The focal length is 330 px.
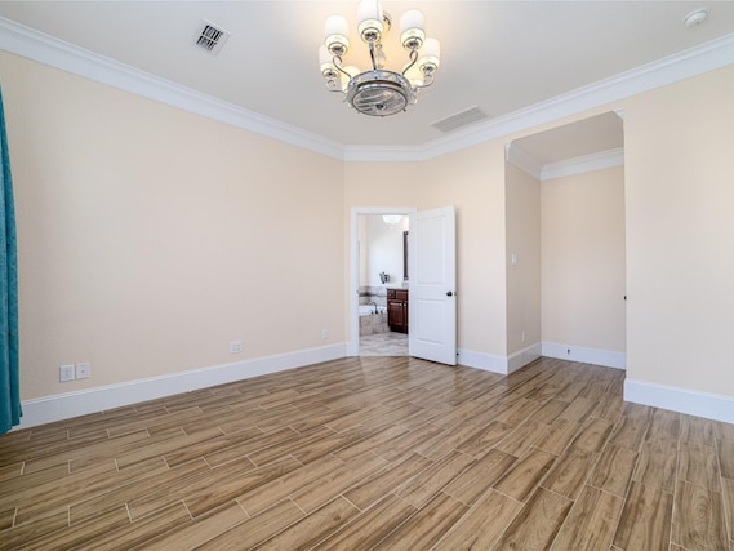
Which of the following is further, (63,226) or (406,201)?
(406,201)

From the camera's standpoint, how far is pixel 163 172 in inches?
133

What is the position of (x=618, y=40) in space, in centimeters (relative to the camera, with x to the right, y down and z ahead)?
(203, -188, 253)

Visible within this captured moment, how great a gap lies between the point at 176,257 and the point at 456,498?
327 centimetres

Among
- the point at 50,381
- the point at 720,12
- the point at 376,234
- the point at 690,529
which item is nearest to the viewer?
the point at 690,529

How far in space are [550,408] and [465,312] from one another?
1.69 meters

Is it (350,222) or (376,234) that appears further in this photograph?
(376,234)

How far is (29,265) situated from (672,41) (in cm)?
545

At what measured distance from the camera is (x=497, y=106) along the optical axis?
361cm

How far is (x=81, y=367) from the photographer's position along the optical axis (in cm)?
297

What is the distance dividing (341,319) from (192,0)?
146 inches

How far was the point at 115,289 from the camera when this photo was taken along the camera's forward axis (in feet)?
10.3

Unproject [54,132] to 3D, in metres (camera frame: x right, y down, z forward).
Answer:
(-2.57, -1.18, 2.87)

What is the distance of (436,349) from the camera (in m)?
4.53

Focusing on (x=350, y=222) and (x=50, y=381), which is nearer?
(x=50, y=381)

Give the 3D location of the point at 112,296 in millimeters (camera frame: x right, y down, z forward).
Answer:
(-2289, 188, 3116)

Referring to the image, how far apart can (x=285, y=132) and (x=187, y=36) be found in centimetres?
161

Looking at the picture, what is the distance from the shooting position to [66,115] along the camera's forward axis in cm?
292

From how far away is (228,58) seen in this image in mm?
2951

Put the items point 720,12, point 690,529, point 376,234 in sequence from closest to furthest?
point 690,529 → point 720,12 → point 376,234

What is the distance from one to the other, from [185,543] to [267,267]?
294 cm

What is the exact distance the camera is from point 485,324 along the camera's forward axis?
417 cm

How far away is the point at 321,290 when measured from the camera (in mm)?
4699
